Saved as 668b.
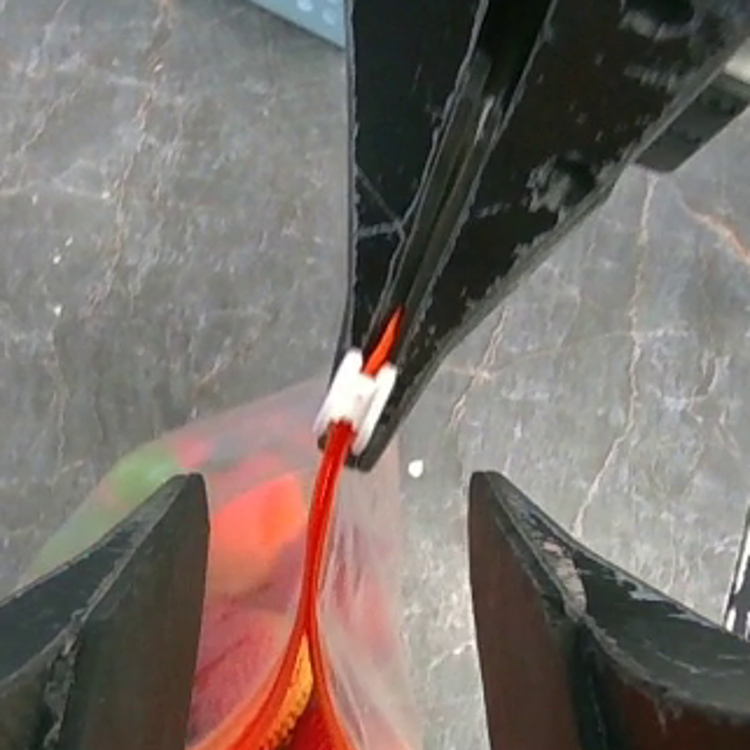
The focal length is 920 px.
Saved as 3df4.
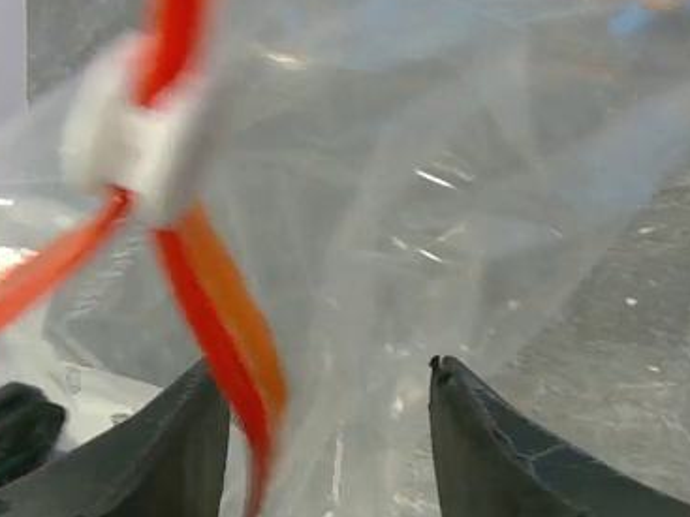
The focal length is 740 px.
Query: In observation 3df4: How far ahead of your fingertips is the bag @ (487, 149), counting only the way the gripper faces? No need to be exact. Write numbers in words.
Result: Fourteen centimetres.
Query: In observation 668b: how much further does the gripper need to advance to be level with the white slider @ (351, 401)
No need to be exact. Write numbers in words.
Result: Two centimetres.
